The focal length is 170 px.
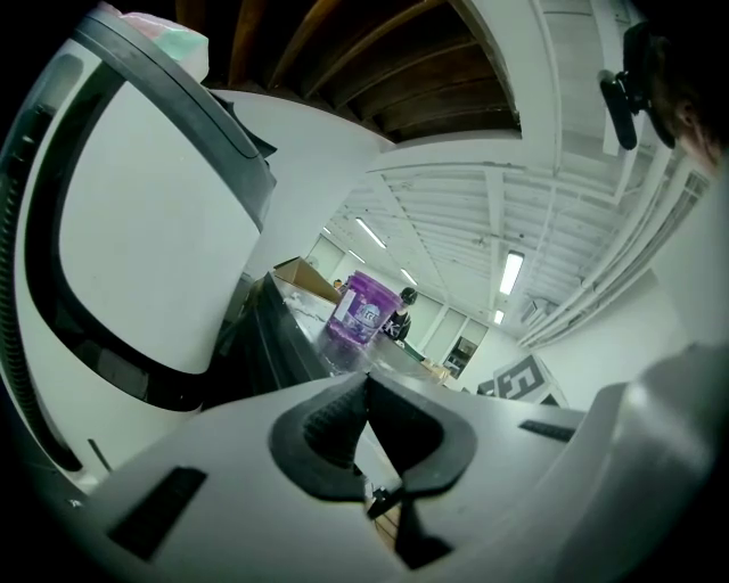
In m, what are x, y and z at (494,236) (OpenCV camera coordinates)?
(1.586, -0.675, 1.772)

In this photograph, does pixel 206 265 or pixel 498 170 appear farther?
pixel 498 170

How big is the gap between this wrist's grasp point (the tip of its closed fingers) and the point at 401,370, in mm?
379

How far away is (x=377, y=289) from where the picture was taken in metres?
0.42

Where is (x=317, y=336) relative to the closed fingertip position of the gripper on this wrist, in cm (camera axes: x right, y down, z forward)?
(-10.2, 3.5, 21.1)

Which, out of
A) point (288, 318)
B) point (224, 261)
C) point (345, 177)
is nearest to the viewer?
point (224, 261)

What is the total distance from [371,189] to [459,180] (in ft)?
5.32

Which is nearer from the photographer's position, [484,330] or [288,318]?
[288,318]

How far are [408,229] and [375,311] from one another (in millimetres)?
3319

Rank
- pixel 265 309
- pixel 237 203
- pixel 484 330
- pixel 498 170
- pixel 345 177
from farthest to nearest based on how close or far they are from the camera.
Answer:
1. pixel 484 330
2. pixel 345 177
3. pixel 498 170
4. pixel 265 309
5. pixel 237 203

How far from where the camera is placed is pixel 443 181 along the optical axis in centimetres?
180.3

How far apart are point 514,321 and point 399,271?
3.61 m

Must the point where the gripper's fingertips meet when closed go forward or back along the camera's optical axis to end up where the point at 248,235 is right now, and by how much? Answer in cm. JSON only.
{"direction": "forward", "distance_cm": 10.3}

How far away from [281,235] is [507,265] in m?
2.58

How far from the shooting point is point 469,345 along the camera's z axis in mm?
4713

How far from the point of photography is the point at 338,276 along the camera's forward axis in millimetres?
5399

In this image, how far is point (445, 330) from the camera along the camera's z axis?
515.1 cm

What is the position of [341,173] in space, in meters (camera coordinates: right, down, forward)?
(-0.231, -1.099, 1.414)

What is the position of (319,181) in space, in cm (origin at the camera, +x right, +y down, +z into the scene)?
(-40.6, -96.1, 133.1)

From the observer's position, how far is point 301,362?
0.26 m

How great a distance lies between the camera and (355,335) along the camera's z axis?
43.0cm

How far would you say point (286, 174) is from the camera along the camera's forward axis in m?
1.12

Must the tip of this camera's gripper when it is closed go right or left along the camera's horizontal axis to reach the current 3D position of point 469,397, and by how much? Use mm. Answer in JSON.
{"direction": "right", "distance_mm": 44}

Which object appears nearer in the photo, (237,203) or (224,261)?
(237,203)

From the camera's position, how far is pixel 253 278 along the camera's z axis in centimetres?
92.0

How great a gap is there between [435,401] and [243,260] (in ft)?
0.99

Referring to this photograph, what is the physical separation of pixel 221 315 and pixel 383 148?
82.89 inches
